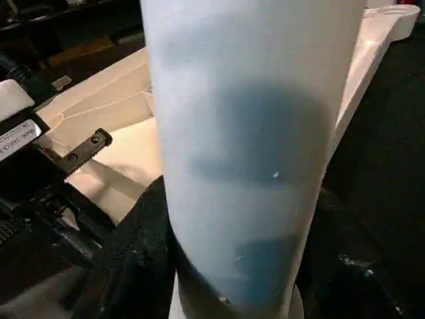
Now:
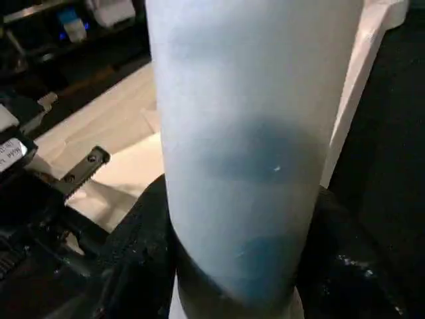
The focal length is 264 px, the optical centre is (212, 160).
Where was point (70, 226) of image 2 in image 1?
[68, 202]
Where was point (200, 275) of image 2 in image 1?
on the gripper
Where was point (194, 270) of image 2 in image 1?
on the gripper
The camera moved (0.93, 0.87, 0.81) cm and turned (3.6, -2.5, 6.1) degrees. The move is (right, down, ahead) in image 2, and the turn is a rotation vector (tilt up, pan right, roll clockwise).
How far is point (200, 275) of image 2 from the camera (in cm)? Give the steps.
In image 1: it moves with the camera, so can't triangulate
Depth ~ 6.9 cm
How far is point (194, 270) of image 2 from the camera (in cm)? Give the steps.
In image 1: it moves with the camera, so can't triangulate
Depth ~ 6.9 cm
